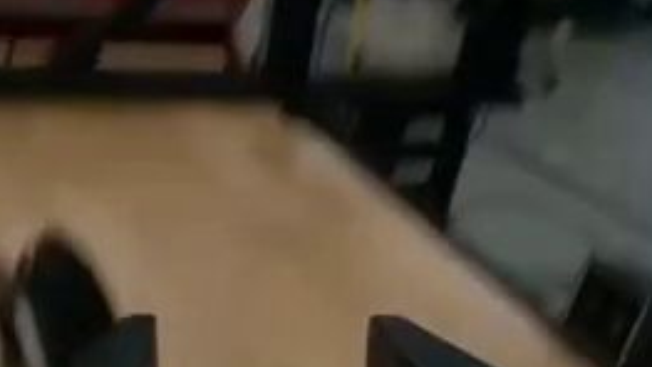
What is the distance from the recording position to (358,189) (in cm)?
62.4

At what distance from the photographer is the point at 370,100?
2.663ft

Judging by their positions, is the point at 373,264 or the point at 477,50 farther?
the point at 477,50

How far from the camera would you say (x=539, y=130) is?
3631 millimetres

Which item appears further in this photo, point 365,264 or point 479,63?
point 479,63

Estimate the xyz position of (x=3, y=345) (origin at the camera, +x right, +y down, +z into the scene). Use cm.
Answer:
(-15.2, 7.7, 35.8)

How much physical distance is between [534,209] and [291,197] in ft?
7.46

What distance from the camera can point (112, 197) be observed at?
21.08 inches

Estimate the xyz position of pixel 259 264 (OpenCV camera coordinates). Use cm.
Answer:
(-4.1, 4.9, 48.2)

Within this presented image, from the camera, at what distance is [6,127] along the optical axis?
62.0 cm

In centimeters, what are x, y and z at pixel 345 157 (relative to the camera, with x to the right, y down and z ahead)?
(1.4, -2.1, 68.6)

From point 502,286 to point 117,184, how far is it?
0.26m

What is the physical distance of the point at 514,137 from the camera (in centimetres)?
346.1

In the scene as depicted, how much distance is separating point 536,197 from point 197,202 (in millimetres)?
2465

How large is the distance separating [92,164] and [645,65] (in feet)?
16.12

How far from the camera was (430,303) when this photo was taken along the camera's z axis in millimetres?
480

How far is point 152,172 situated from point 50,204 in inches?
3.79

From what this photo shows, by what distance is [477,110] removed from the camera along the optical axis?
880 millimetres

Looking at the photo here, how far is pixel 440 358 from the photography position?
0.306ft

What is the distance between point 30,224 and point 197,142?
206 millimetres
